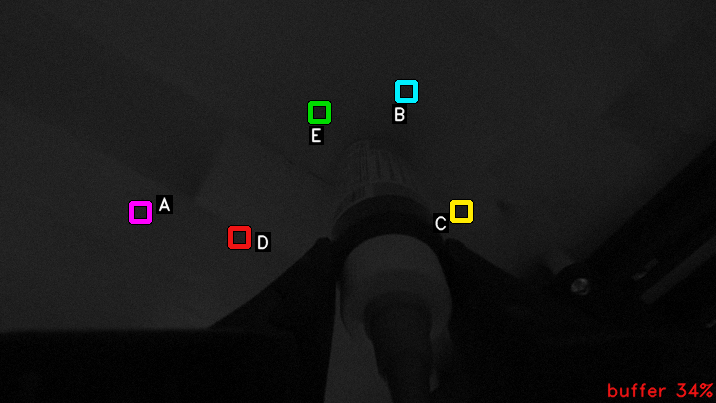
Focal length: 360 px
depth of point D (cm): 21.3
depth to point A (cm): 20.7
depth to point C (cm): 20.3
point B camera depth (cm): 18.0
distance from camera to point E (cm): 18.4
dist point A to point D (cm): 5.8
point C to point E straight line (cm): 9.4
